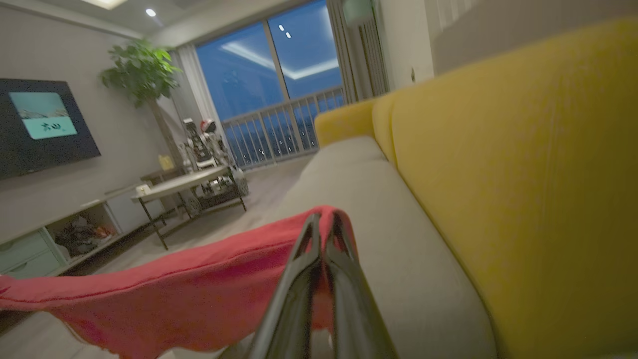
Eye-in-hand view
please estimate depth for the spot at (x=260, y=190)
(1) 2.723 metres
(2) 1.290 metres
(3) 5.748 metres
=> (1)
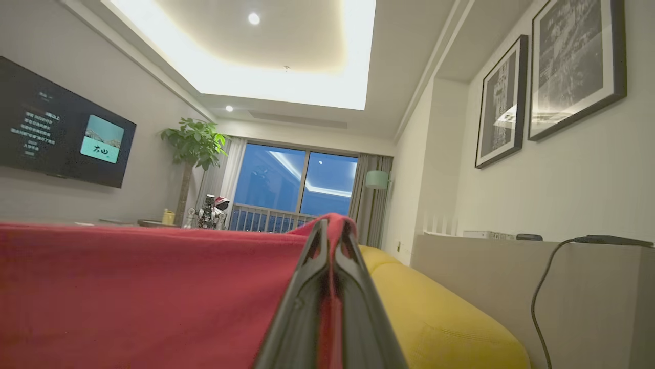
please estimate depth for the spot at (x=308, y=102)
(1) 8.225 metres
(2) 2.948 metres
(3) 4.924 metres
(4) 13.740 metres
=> (2)
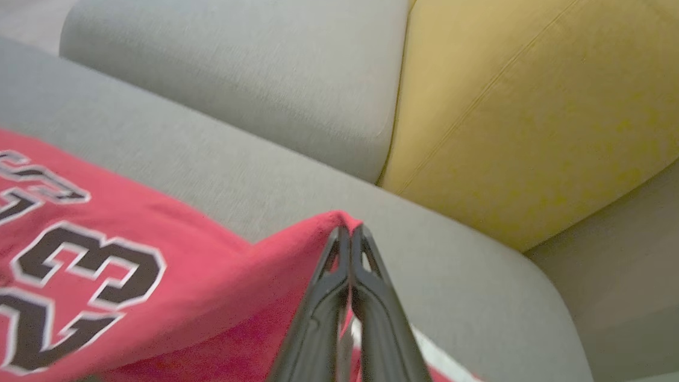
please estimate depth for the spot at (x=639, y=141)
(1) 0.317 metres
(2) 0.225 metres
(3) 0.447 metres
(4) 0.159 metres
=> (1)
